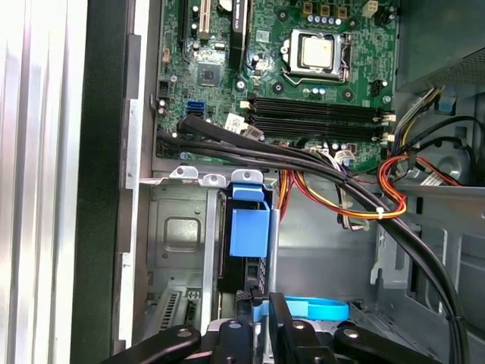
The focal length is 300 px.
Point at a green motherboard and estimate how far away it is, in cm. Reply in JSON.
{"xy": [195, 72], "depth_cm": 29.7}
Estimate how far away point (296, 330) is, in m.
0.10
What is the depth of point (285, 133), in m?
0.30
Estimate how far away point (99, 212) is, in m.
0.14
